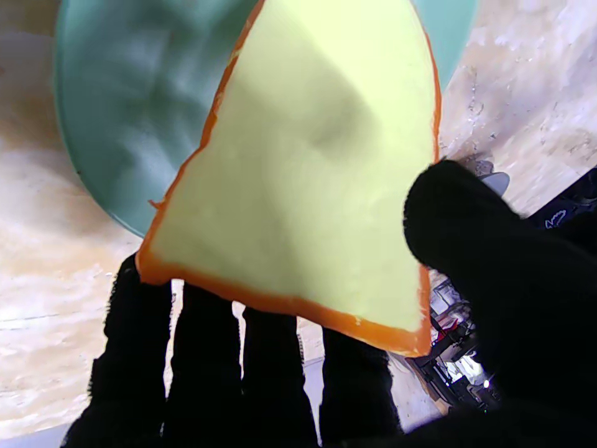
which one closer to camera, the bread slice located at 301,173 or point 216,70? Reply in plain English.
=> Looking at the bread slice located at 301,173 and point 216,70, the camera sits closer to the bread slice located at 301,173.
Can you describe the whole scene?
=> A black, fuzzy-looking hand or gripper reaches in from the bottom and right, around a flat, pale yellow piece with an orange rim that resembles a slice of bread or cheese. Behind it is a round green plate on a mottled, light-coloured surface. Dark, cluttered items are visible in the background at the lower right.
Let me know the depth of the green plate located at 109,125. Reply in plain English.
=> The camera is separated from the green plate located at 109,125 by 11.2 cm.
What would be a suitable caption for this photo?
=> Black gripper fingers hold a pale yellow slice with an orange edge over a green plate.
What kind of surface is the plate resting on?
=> A pale, mottled tan and cream surface
